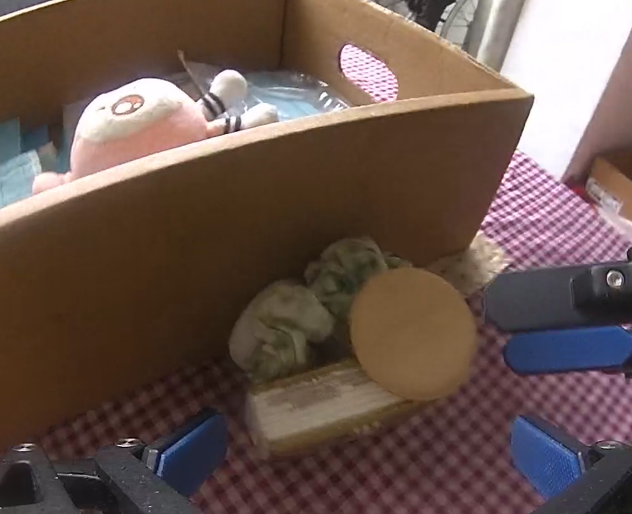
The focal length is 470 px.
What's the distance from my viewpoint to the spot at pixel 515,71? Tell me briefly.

Maybe 0.953 m.

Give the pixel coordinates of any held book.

I'd need a view that shows the held book, and this one doesn't.

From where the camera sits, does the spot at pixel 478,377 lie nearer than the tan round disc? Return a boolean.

false

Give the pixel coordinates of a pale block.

331,408

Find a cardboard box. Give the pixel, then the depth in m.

149,269, 0.156 m

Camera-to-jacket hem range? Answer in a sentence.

I don't see any jacket hem in this image.

